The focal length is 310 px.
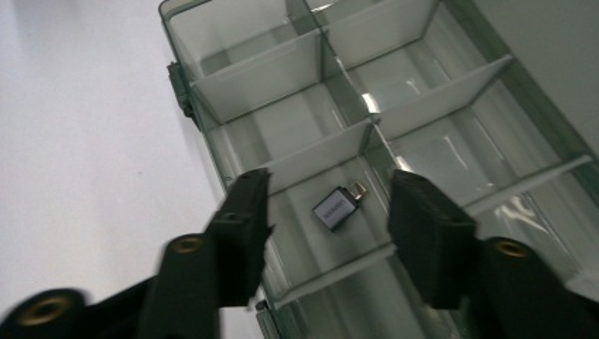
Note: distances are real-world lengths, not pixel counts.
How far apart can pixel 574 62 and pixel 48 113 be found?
30.3cm

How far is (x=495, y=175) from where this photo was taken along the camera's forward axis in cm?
15.2

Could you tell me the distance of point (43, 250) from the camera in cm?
16.4

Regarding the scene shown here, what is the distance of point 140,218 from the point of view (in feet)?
0.54

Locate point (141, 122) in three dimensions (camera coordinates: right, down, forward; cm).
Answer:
(-9.2, -2.8, 18.0)

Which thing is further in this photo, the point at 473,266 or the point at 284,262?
the point at 284,262

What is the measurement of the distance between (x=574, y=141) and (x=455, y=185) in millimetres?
49

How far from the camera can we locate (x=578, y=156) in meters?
0.12

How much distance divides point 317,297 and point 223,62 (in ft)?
0.46

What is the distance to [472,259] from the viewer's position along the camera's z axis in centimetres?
6.9

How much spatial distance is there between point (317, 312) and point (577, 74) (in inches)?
7.18

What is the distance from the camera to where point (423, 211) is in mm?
75

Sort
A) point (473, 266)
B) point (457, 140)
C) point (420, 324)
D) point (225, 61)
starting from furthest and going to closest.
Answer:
1. point (225, 61)
2. point (457, 140)
3. point (420, 324)
4. point (473, 266)

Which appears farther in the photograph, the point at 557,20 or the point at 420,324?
the point at 557,20

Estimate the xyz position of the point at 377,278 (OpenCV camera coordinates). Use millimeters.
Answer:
(37, 51, 144)

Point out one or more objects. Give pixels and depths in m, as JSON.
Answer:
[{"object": "small silver-and-black adapter", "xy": [339, 208], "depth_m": 0.147}]

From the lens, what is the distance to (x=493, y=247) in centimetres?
6.4

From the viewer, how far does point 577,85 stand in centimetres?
16.0
